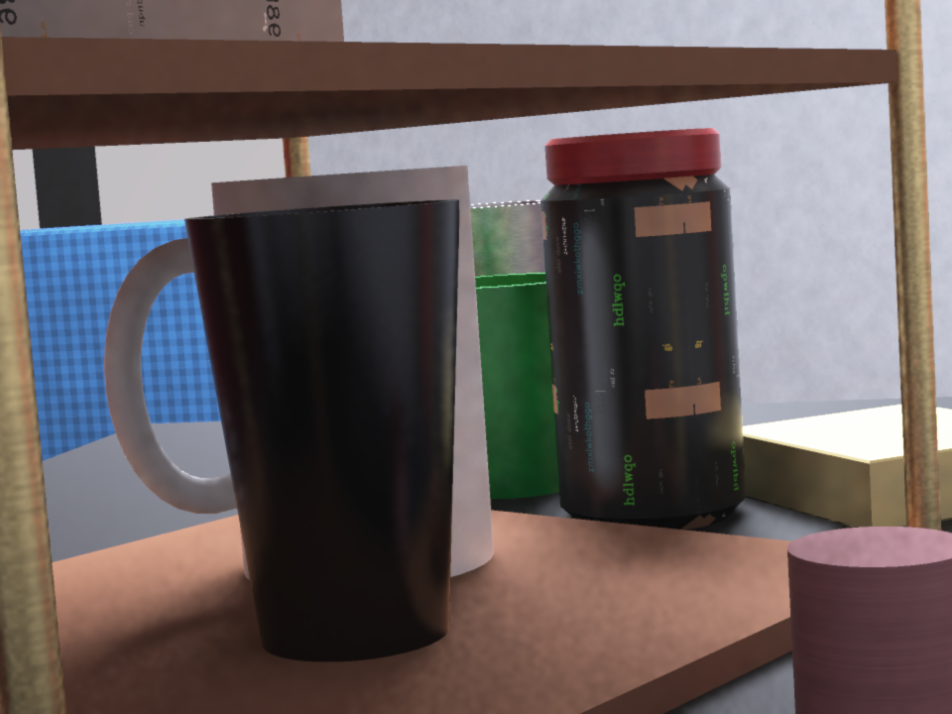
- To pick up the cup seen at (338, 416), how wide is it across, in cm?
- About 5.4 cm
- Estimate the actual length of the cup seen at (338, 416). Use cm.
- About 10.7 cm
